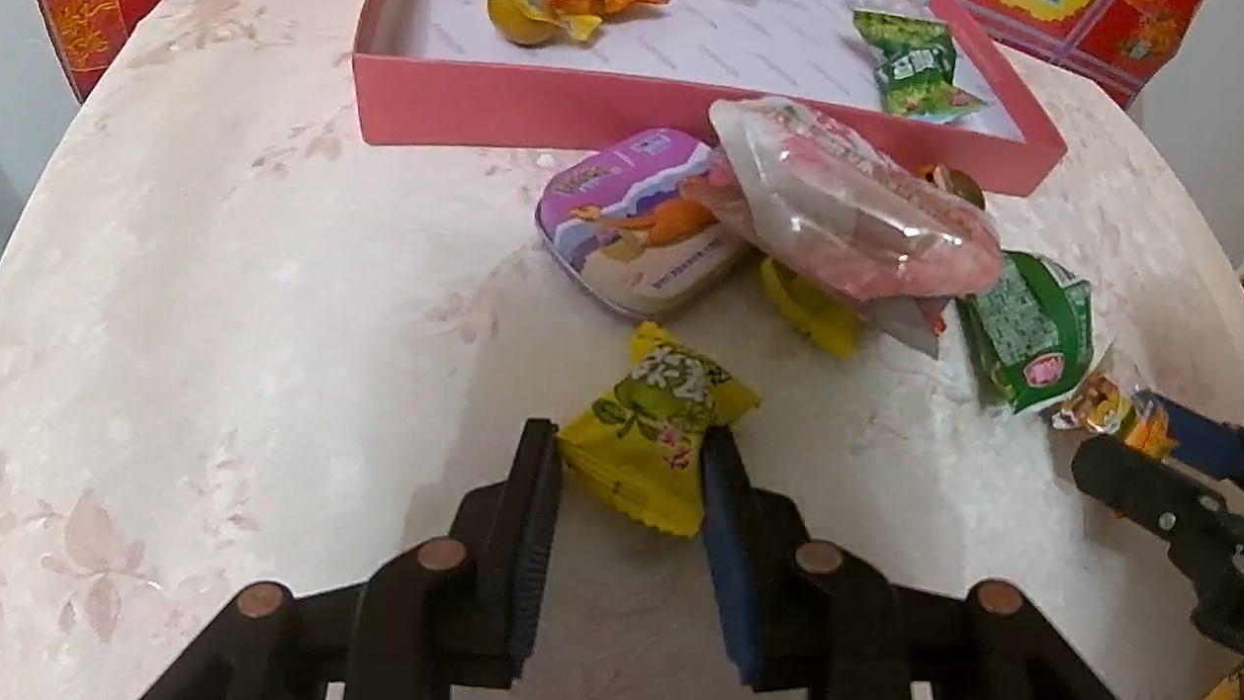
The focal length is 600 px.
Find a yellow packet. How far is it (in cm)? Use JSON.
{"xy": [633, 446], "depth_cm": 11.1}
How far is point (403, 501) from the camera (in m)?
0.117
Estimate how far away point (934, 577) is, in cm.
12.8
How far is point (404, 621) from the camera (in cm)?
6.3
